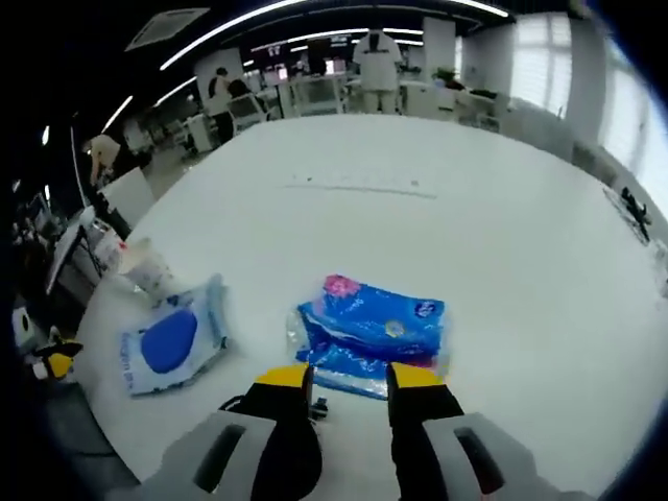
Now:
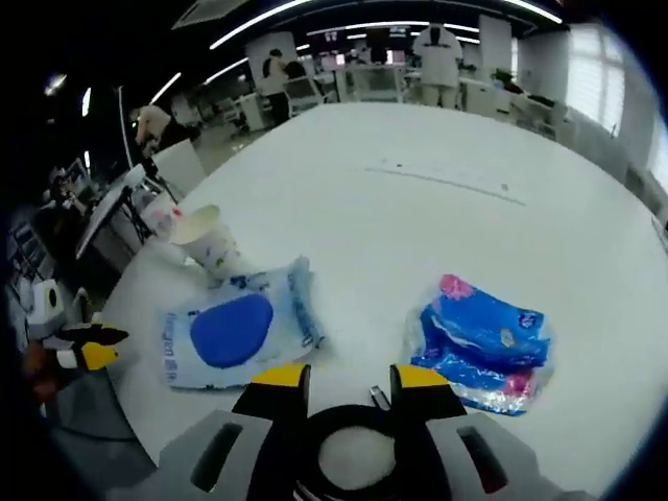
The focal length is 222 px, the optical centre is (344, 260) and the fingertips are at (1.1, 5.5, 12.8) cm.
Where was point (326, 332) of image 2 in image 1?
[234, 334]
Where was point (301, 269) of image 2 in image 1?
[214, 284]
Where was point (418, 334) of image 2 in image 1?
[297, 330]
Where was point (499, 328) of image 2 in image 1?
[386, 319]
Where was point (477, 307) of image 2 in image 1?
[364, 302]
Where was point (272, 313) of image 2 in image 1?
[196, 324]
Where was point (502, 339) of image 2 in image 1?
[387, 330]
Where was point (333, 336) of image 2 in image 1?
[240, 337]
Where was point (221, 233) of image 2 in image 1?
[154, 260]
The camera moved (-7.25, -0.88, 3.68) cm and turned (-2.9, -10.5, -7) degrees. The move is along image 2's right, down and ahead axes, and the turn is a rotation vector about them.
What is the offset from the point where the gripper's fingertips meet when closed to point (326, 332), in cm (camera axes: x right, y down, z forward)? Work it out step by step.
Same point in image 1: (234, 334)
Lens distortion: too large to triangulate
Depth by eye ≈ 20.4 cm
Right of the camera ≈ -1.6 cm
Down from the camera ≈ 6.9 cm
Offset = (right, down, depth) - fingertips = (-1.6, 6.9, 20.4) - (1.1, 5.5, 12.8) = (-2.7, 1.4, 7.6) cm
Between the fingers? no
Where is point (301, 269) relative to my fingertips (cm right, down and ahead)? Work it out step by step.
Same point in image 1: (214, 284)
Lens distortion: too large to triangulate
Depth by eye ≈ 22.4 cm
Right of the camera = (x - centre x) × depth / focal length = (301 - 344) × 22.4 / 222 = -4.3 cm
Down from the camera = (y - centre y) × depth / focal length = (269 - 260) × 22.4 / 222 = 0.9 cm
Offset = (right, down, depth) - fingertips = (-4.3, 0.9, 22.4) - (1.1, 5.5, 12.8) = (-5.4, -4.6, 9.6) cm
Between the fingers? no
